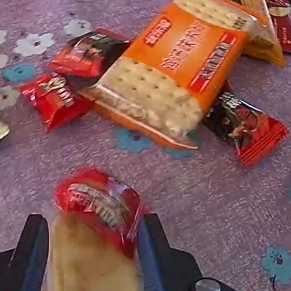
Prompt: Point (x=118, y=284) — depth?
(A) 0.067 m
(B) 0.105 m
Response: B

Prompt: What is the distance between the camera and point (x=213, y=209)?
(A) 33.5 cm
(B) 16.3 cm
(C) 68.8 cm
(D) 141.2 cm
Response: B

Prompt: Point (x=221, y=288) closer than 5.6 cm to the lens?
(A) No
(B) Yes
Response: A

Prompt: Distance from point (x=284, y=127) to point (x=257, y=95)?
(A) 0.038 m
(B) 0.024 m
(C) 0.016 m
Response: A

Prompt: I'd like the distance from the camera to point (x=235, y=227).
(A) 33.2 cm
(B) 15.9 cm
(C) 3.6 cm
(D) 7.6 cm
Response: B

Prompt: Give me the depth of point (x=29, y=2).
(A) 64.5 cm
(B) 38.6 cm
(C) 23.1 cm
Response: C

